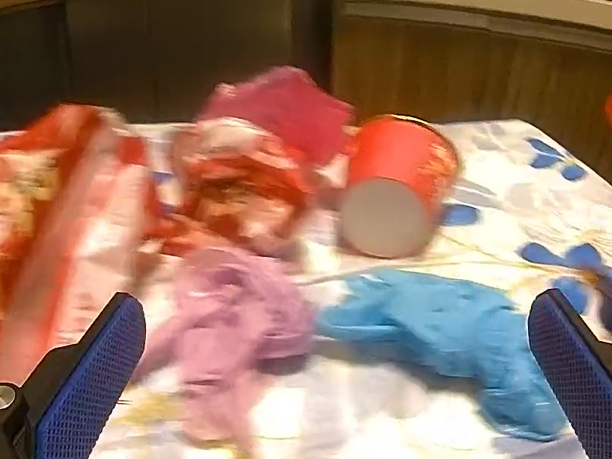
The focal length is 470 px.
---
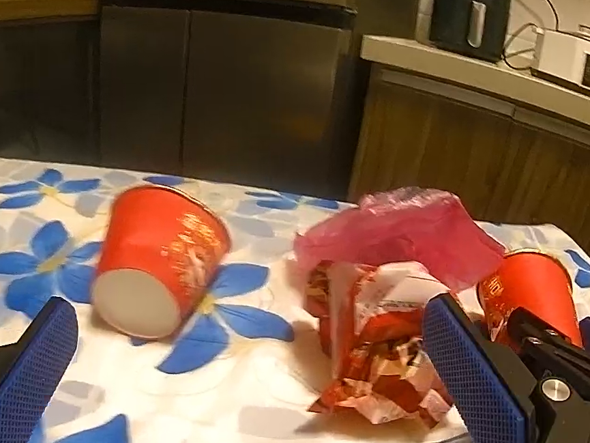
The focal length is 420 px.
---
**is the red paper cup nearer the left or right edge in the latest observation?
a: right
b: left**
b: left

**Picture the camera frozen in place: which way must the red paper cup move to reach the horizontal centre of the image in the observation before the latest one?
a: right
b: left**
b: left

